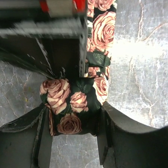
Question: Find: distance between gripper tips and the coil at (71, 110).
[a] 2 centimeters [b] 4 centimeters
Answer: b

